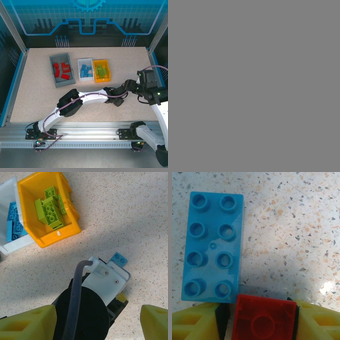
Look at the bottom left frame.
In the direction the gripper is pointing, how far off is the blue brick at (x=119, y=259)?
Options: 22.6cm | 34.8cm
22.6cm

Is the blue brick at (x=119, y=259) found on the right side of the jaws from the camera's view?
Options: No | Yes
Yes

